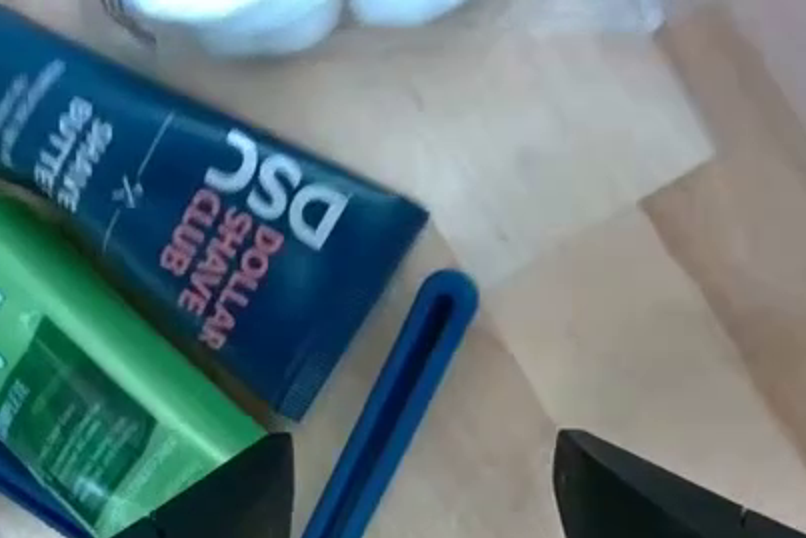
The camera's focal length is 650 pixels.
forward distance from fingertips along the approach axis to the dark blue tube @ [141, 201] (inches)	0.4
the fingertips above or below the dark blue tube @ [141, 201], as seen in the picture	below
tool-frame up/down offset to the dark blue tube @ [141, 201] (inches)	up by 1.7
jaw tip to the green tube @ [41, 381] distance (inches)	2.8
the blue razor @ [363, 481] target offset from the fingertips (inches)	left by 0.5, then down by 0.2, then forward by 0.2
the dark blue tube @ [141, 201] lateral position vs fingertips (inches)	left by 1.9
